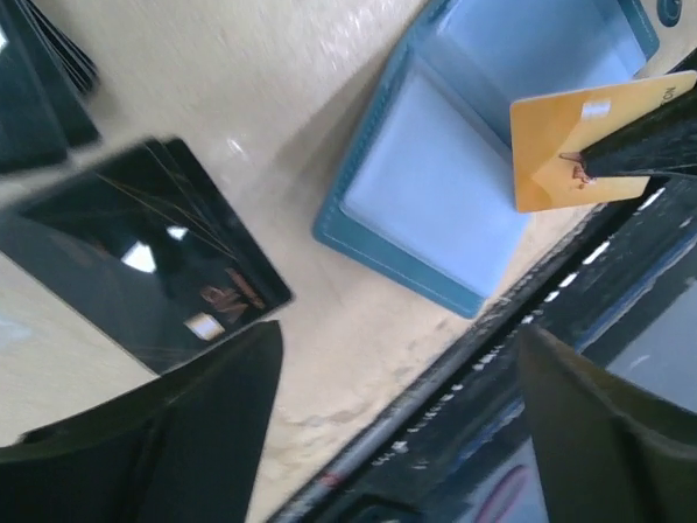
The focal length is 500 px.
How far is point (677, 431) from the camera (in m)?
0.07
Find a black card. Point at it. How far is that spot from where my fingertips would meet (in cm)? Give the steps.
Where the fingertips would meet: at (396, 329), depth ~ 14.8 cm
Black card: at (133, 239), depth ~ 16.9 cm
Ahead = object depth - fingertip depth = 16.9 - 14.8 = 2.1 cm
Right of the fingertips ~ -9.1 cm
Down from the fingertips ~ -2.7 cm
Distance = sqrt(ahead**2 + right**2 + down**2) = sqrt(2.1**2 + (-9.1)**2 + (-2.7)**2) = 9.7 cm
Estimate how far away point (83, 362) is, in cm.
18.6
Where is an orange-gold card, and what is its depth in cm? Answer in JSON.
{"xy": [562, 120], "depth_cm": 16.0}
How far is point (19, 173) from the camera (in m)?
0.13
